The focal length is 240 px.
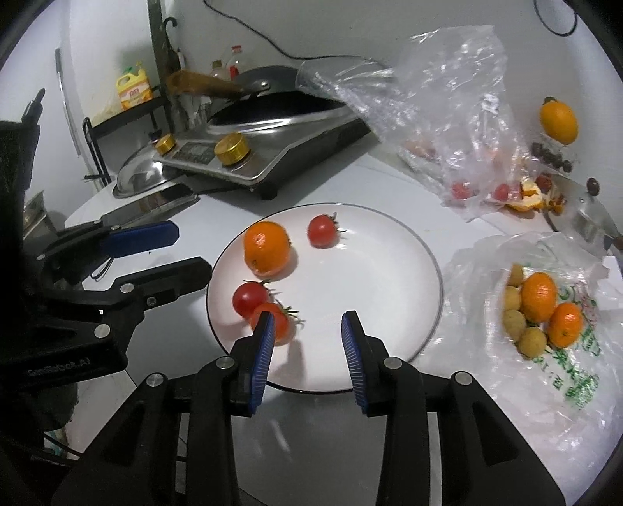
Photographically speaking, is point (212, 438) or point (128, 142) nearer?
point (212, 438)

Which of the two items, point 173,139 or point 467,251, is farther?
point 173,139

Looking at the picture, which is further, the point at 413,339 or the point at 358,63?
the point at 358,63

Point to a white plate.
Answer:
(370,279)

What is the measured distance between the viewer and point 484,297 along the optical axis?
4.95 inches

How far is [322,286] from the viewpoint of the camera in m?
0.197

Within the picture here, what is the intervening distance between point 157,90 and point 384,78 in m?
0.941

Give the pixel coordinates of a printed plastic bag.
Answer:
[545, 311]

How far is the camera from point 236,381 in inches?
2.76

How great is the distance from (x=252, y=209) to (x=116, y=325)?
24.9 cm

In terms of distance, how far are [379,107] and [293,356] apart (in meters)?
0.375

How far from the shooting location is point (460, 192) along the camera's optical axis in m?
0.265

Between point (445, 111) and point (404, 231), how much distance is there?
0.192 meters

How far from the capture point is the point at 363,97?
0.329 m

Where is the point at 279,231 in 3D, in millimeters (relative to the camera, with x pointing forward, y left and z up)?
(191, 23, 18)

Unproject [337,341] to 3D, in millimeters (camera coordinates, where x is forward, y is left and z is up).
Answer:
(160, -20, -62)

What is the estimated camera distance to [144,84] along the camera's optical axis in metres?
0.617

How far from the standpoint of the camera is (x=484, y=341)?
110 millimetres

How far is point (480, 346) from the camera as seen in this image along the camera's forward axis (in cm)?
11.3
